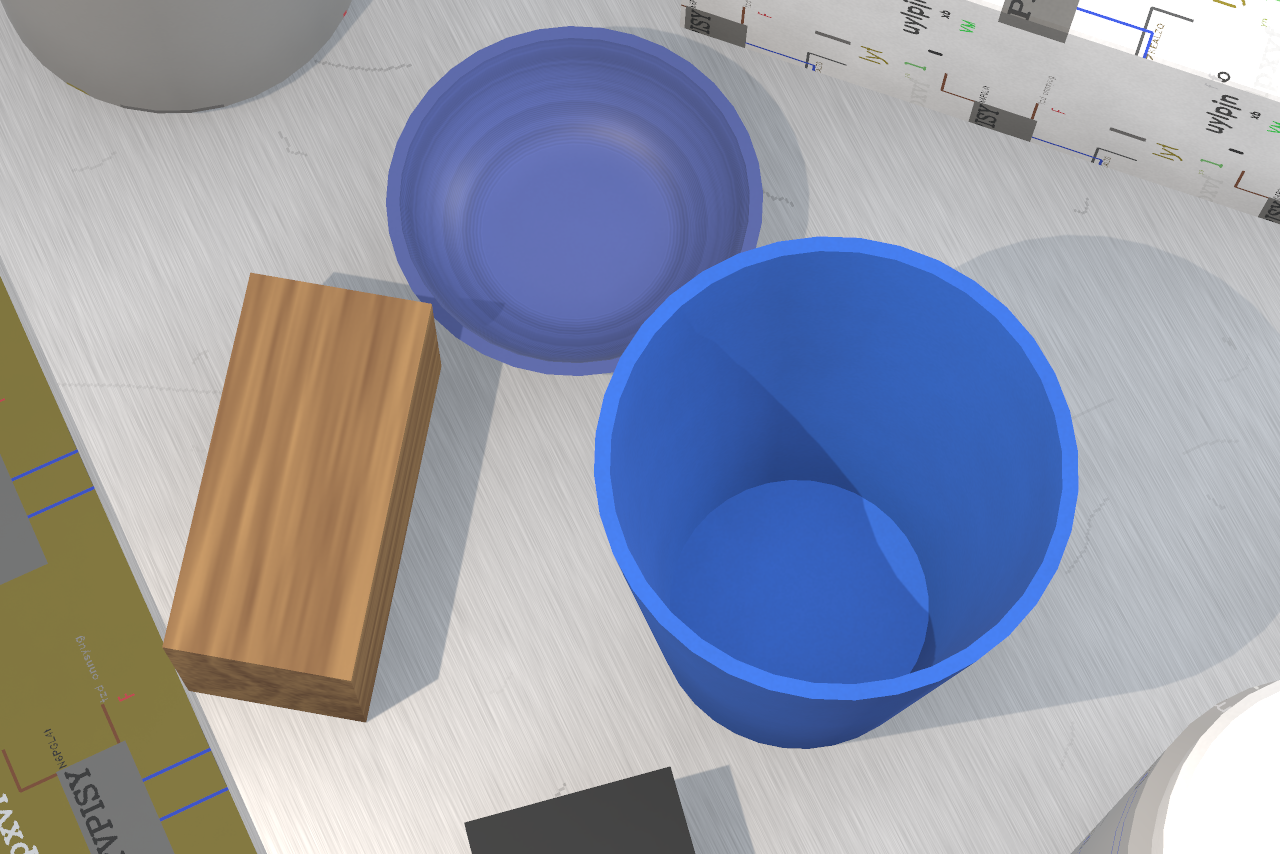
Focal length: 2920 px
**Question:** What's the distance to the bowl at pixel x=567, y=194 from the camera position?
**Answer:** 673 millimeters.

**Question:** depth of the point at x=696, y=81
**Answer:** 661 millimeters.

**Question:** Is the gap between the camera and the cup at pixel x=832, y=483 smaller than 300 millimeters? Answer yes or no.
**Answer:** No.

